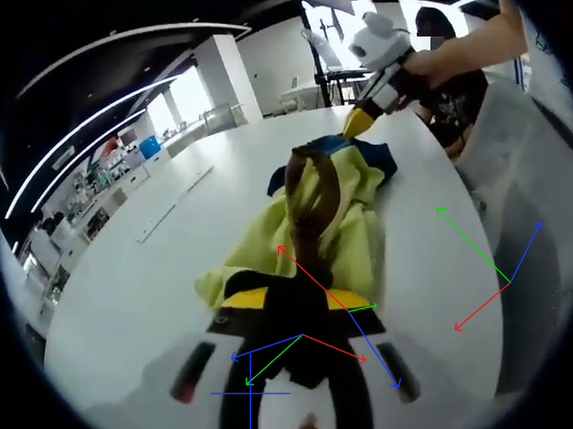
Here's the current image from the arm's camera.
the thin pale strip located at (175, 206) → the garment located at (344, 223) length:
0.40 m.
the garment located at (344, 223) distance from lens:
0.16 m.
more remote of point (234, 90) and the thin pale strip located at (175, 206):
Point (234, 90).
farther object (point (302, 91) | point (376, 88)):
Point (302, 91).
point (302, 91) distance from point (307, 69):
2.80 m.
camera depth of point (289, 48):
3.45 m.
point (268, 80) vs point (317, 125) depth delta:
3.66 m.
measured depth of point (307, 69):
3.75 m.
